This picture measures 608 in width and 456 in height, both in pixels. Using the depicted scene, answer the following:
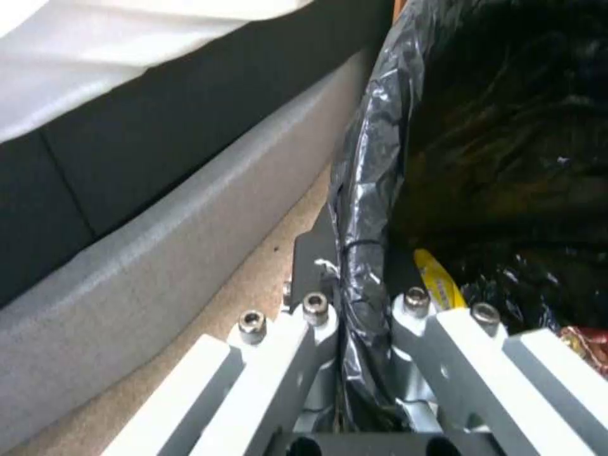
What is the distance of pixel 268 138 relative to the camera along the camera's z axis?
50.5cm

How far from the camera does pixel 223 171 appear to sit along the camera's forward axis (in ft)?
1.489

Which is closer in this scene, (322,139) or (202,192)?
(202,192)

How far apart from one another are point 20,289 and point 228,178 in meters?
0.255

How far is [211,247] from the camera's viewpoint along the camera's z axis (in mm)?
464

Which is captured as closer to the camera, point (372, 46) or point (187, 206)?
point (187, 206)

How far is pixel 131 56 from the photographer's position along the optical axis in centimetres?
29.9

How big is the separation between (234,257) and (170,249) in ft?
0.418

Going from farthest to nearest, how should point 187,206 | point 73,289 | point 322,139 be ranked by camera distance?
point 322,139
point 187,206
point 73,289

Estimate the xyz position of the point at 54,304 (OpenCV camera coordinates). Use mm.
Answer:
(-277, 62, 337)

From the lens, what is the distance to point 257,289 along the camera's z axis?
0.511 m

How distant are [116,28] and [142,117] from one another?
9.1 cm

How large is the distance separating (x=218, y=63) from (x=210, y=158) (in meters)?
0.101

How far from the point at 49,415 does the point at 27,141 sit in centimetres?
27.4

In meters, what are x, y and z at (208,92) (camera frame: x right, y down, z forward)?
(-0.126, -0.138, 0.407)

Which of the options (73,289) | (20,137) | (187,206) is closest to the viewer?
(20,137)

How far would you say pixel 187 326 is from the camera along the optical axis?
0.488 m

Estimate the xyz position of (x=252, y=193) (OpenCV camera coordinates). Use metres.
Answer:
(-0.082, -0.045, 0.497)

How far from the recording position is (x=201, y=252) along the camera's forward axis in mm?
451

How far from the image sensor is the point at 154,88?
35.3 cm

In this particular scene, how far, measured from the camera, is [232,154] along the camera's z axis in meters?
0.469

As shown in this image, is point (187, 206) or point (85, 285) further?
point (187, 206)

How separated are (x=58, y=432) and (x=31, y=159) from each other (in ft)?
0.926
